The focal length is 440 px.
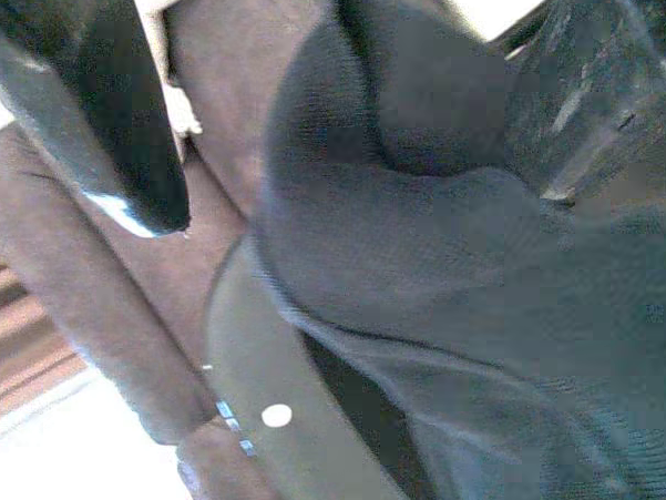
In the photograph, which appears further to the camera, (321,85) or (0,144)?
(0,144)

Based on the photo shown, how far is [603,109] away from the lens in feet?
0.214

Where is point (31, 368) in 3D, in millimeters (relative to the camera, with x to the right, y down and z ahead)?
(-756, 297, 1099)

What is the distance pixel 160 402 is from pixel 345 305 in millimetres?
1019

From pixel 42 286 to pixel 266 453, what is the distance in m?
0.799

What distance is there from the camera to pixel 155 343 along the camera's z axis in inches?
38.75

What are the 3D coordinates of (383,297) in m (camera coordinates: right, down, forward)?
(0.011, 0.010, 0.095)

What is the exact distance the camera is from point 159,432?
3.253ft

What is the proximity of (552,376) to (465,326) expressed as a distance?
2.0 centimetres

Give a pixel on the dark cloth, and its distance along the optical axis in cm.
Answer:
[416, 241], 9.3 cm

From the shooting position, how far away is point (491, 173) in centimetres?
8.9

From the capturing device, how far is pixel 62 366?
1097 millimetres

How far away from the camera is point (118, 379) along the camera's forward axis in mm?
991

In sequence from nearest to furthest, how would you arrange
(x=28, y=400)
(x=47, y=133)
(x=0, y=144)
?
(x=47, y=133), (x=0, y=144), (x=28, y=400)

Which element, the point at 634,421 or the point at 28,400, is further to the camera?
the point at 28,400

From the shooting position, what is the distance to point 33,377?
3.605 ft

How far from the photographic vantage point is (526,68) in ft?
0.246

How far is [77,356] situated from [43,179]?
0.444 meters
